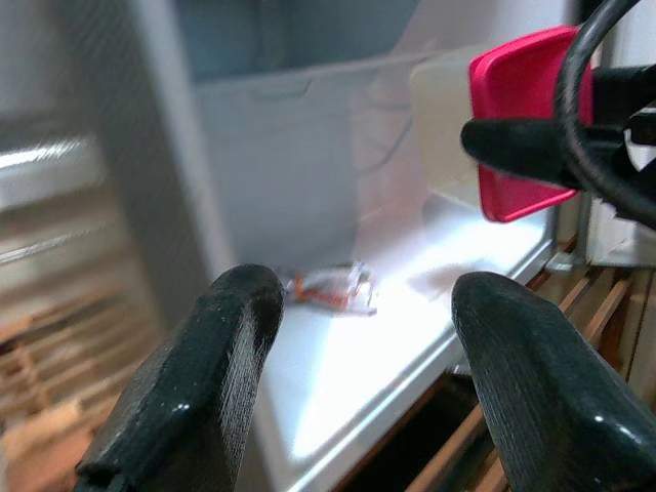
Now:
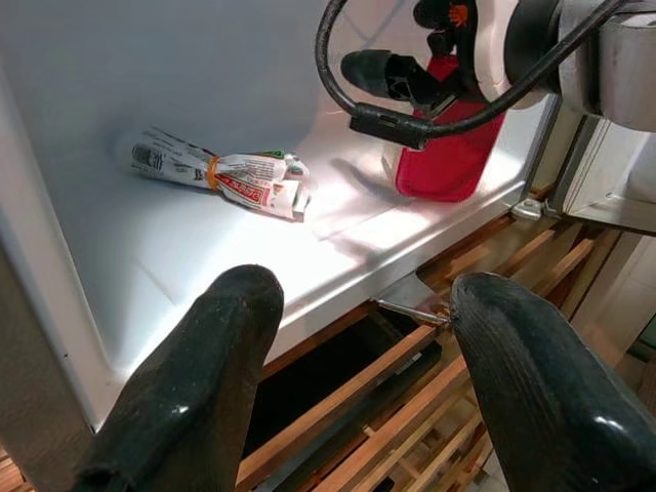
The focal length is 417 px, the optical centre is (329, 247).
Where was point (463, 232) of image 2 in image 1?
hidden
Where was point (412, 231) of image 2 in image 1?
hidden
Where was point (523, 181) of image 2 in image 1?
[550, 239]
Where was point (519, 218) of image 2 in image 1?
[554, 272]
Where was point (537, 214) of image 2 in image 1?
[569, 265]
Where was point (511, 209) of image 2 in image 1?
[545, 265]
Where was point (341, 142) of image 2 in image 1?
[388, 238]
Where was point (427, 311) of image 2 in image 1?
hidden
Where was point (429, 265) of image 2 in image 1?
hidden
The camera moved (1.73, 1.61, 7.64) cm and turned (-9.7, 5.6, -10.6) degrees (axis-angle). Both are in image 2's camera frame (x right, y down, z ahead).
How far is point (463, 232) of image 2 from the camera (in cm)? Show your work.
Match in image 1: hidden, so can't triangulate
Estimated depth ≈ 32.6 cm
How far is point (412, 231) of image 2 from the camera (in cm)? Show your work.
Match in image 1: hidden, so can't triangulate
Estimated depth ≈ 27.1 cm
